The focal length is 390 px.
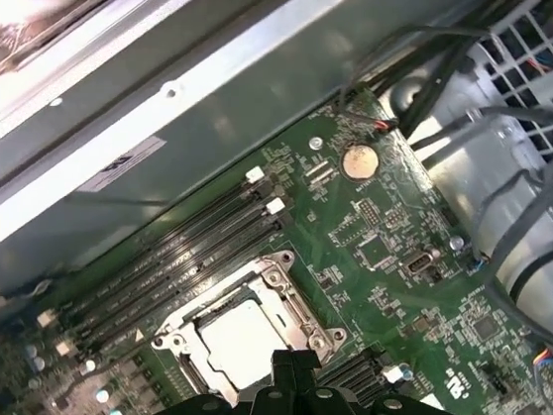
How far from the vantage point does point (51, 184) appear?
88 millimetres

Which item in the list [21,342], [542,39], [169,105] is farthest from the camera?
[21,342]

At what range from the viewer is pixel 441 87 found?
0.242m

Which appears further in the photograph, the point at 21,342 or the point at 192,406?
the point at 21,342

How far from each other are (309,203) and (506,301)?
0.126 m

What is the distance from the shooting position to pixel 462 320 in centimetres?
23.5

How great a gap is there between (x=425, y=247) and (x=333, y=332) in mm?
75

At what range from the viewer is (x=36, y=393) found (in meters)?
0.243

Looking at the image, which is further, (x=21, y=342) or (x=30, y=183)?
(x=21, y=342)

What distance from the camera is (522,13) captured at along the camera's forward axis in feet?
0.621

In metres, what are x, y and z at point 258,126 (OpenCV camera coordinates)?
(-0.009, -0.040, 0.195)

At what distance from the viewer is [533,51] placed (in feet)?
0.647

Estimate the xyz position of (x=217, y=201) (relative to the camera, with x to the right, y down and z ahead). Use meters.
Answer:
(-0.035, -0.003, 0.236)

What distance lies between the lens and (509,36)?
205 millimetres

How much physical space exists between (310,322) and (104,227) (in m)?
0.127

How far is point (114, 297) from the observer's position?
240 mm

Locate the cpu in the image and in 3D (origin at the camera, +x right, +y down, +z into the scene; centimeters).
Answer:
(243,343), at (-2.0, 8.1, 23.1)

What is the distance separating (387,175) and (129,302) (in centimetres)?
17.5
